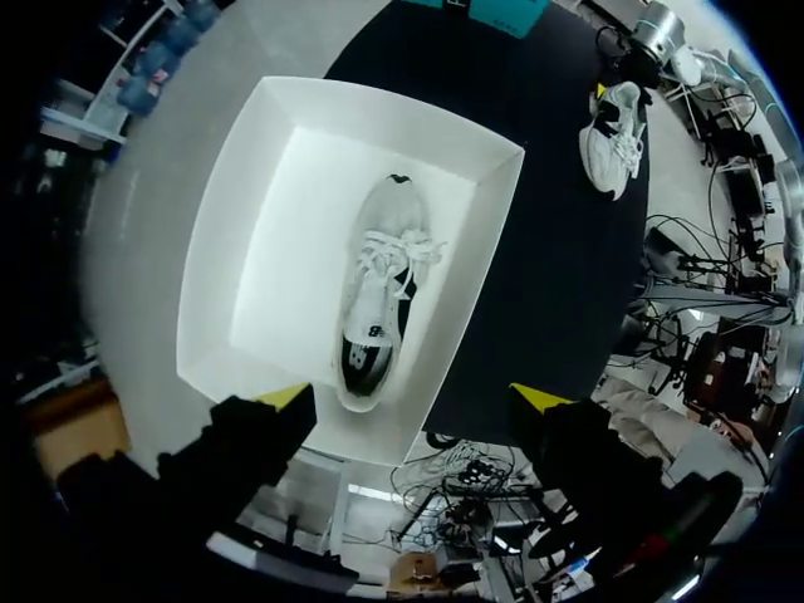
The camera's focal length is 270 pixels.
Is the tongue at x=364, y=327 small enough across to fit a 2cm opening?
no
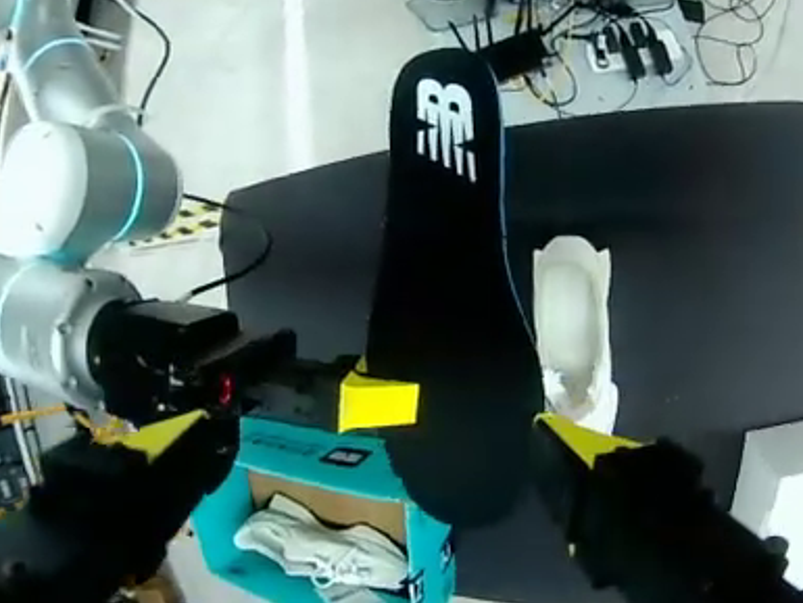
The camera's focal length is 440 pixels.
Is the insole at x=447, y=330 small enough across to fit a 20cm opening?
yes
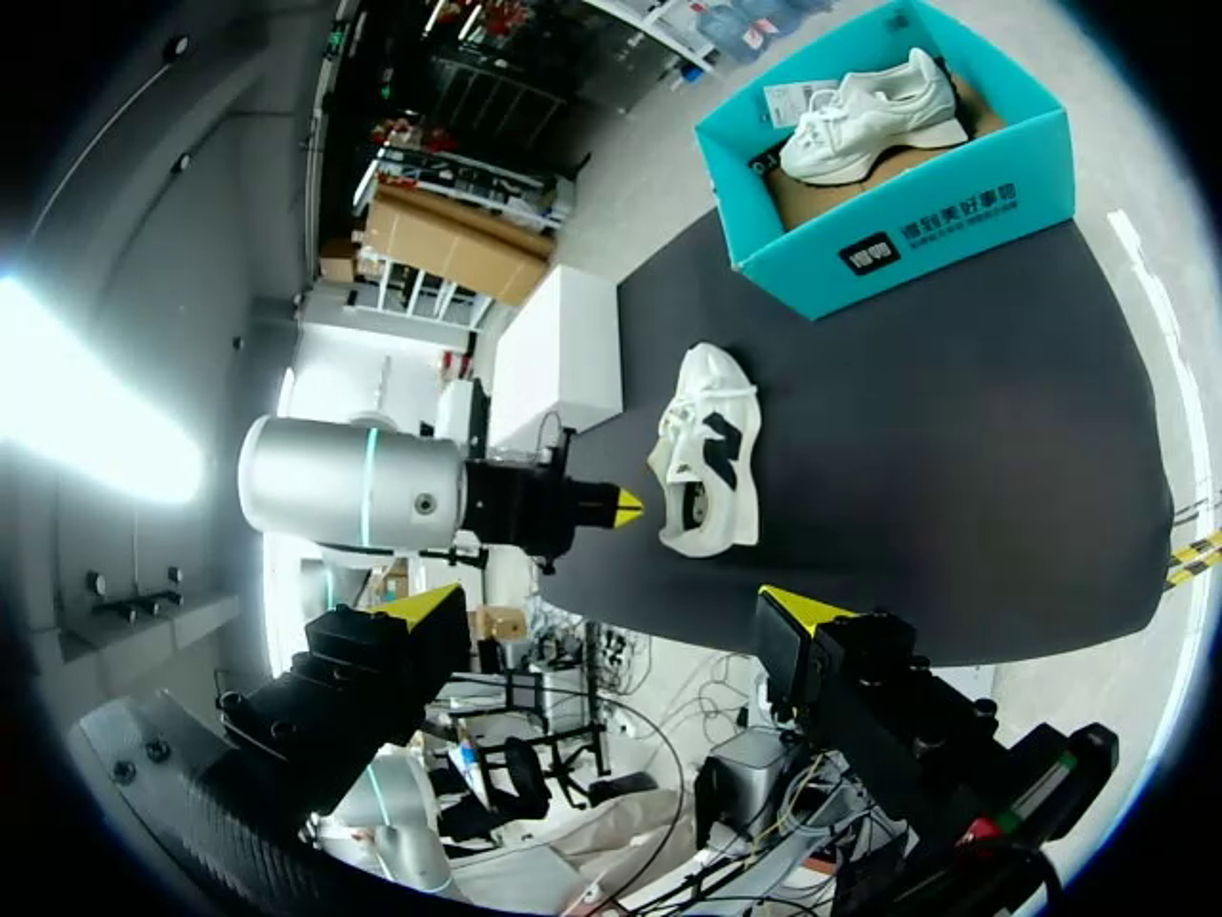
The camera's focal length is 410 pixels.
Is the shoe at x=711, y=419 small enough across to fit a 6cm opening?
no
